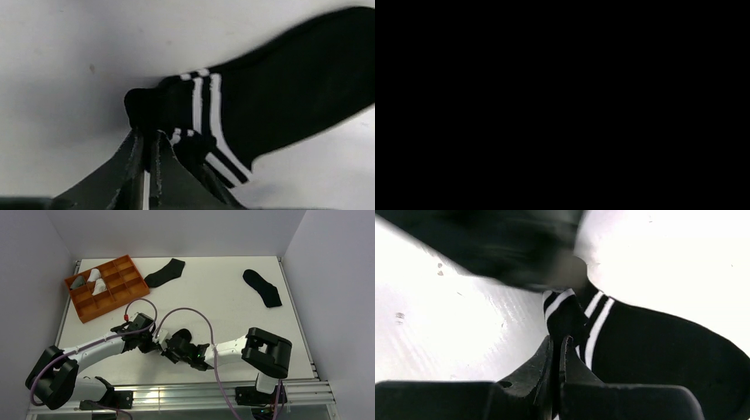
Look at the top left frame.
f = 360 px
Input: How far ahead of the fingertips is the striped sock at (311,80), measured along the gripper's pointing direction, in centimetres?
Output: 5.4
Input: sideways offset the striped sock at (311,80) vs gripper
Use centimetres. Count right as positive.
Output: 8.8
